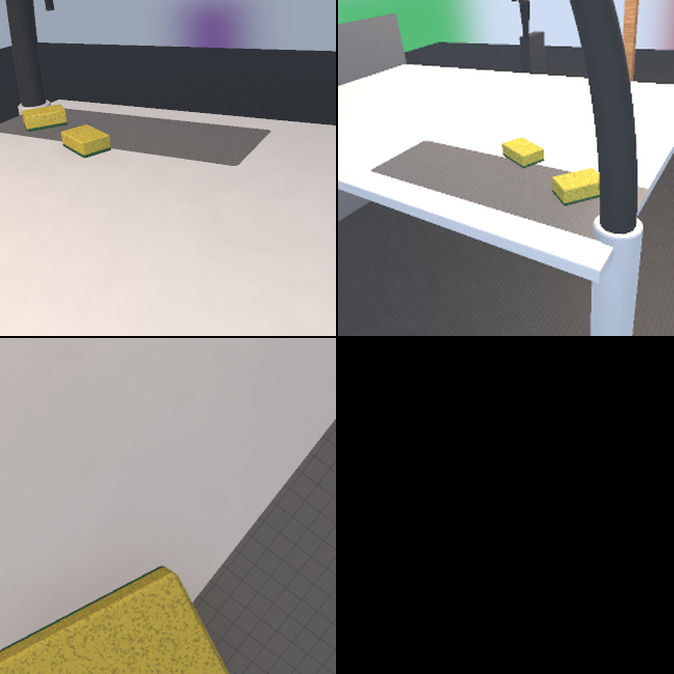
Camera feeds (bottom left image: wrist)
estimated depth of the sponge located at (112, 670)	388 mm
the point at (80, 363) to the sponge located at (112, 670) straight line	163 mm
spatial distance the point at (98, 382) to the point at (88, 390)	7 mm
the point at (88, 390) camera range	418 mm
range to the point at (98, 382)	419 mm
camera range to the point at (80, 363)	417 mm
